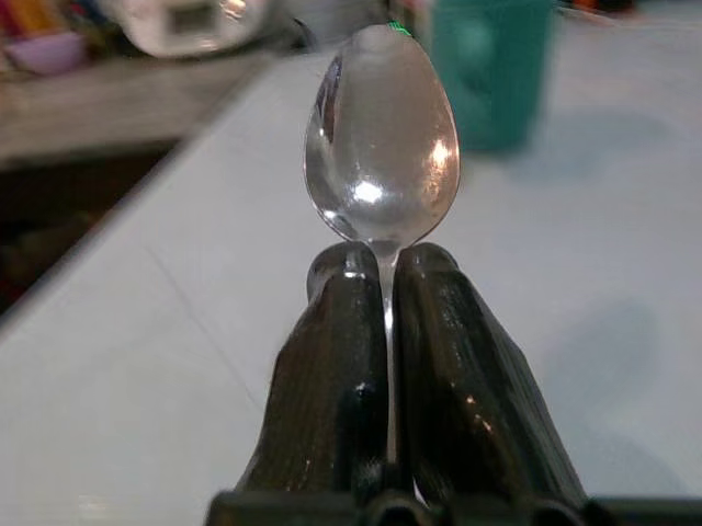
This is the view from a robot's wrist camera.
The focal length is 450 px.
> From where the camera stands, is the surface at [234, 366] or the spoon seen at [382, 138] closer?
The spoon seen at [382, 138] is in front.
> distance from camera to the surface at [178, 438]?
It's roughly 15.2 cm from the lens.
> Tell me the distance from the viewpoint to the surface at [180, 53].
Approximately 83.7 cm.
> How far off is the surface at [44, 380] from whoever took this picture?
Its depth is about 18.8 cm.
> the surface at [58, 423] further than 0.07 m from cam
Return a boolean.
true
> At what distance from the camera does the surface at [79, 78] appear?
It's 100.9 cm away.
